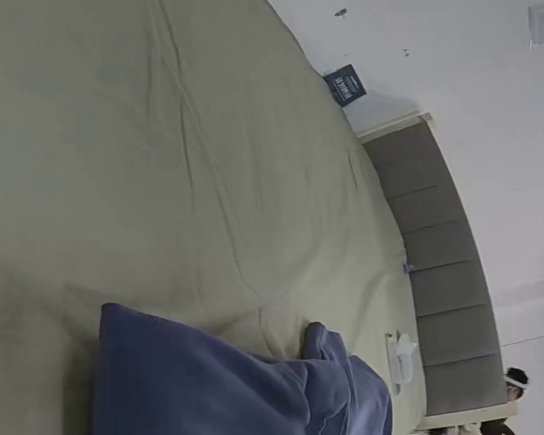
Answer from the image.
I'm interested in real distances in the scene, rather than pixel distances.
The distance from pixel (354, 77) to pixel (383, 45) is 7.0 inches.
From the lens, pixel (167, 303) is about 7.0 inches away.
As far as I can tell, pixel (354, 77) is 51.7 inches from the camera.
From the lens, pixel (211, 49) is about 14.5 inches away.
